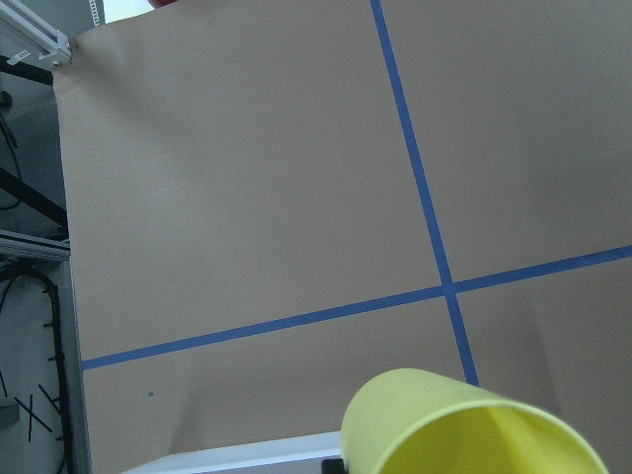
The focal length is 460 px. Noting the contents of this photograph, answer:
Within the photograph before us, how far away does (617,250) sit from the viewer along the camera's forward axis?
403mm

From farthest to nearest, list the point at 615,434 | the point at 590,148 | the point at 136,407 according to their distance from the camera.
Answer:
the point at 136,407, the point at 590,148, the point at 615,434

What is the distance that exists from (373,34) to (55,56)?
1.270 feet

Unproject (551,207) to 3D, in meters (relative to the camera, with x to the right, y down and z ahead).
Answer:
(0.216, -0.029, 0.421)

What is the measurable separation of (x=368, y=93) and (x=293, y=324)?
250 mm

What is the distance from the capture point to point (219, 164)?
0.503 m

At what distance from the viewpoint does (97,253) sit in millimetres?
519

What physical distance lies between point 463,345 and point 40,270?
1.351 metres

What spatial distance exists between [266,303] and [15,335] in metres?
1.249

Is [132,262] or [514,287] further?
[132,262]

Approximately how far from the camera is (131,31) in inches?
22.00

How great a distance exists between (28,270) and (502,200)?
55.23 inches

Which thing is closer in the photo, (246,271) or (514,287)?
(514,287)

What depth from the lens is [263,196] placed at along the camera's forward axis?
0.486 meters

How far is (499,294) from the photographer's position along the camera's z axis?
1.375 ft

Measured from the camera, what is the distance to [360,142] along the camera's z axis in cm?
47.1

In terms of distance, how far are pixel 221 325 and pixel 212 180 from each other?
0.514 feet

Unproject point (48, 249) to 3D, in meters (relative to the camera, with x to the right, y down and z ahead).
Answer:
(-0.751, 0.027, 1.287)

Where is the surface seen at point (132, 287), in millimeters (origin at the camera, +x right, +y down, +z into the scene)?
(-201, 53, 503)

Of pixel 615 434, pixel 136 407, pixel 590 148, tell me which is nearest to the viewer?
pixel 615 434

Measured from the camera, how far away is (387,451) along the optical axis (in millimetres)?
160

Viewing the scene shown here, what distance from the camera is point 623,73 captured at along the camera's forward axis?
425 millimetres

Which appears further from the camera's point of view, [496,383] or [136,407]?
[136,407]
